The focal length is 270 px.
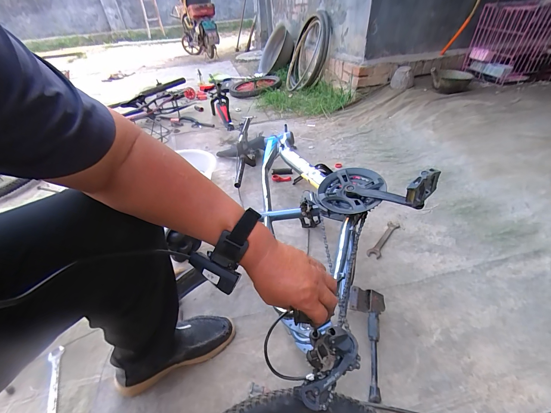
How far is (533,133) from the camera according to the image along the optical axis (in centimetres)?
102.3

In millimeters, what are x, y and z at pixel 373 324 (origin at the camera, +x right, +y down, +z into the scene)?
(224, 270, 606)

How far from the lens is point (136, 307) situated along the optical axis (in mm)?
436

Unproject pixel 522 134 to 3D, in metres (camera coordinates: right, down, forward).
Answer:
(0.982, -0.288, 1.053)

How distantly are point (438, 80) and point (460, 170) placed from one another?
65.2cm

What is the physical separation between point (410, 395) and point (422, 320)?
18.5 cm

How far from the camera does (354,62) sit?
163.9 cm

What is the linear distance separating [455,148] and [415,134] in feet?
0.64

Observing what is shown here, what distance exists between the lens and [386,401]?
0.54 meters

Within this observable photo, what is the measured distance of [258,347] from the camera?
64.7cm

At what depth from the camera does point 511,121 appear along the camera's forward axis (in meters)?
1.14

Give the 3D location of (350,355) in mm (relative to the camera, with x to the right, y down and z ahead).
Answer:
(128, 253, 450)

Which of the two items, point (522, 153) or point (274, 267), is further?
point (522, 153)

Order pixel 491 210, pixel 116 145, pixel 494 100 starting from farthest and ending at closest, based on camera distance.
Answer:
pixel 494 100 → pixel 491 210 → pixel 116 145

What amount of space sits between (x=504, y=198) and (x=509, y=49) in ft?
3.39

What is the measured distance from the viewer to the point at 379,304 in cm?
63.5

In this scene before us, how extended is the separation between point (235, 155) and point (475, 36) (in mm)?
1480

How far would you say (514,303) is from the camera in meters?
0.66

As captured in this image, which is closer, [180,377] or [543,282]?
[180,377]

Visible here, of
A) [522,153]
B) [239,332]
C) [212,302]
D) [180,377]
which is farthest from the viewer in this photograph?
[522,153]

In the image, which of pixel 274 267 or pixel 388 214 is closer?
pixel 274 267

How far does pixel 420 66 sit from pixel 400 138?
2.173 feet

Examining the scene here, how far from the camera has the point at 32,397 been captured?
1.890 ft
